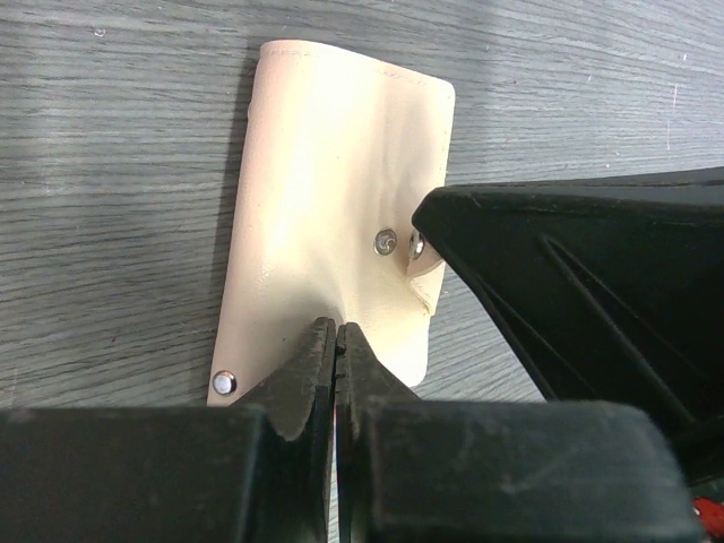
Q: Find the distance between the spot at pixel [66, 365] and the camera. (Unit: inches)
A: 4.4 in
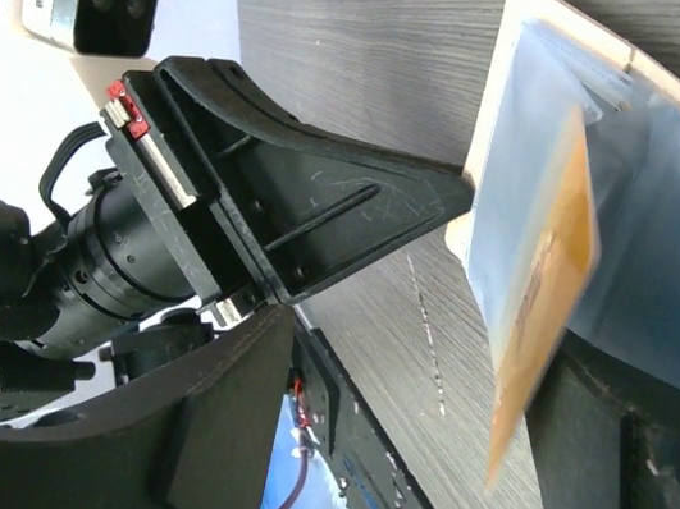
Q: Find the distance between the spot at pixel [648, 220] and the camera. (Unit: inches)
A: 4.7 in
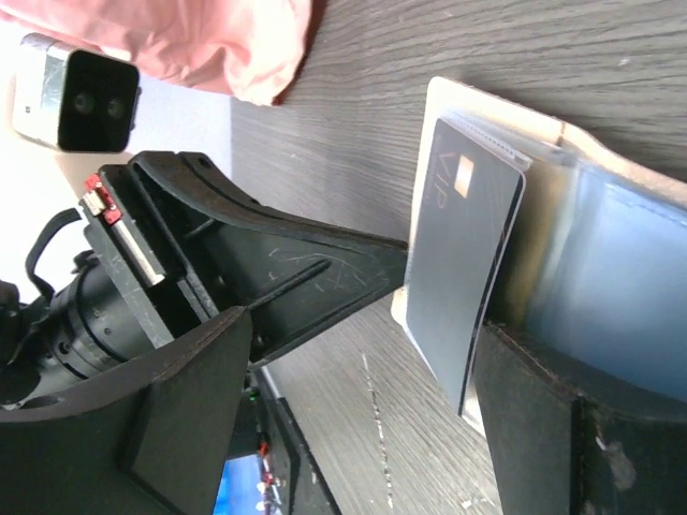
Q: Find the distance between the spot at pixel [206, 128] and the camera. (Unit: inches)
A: 26.0 in
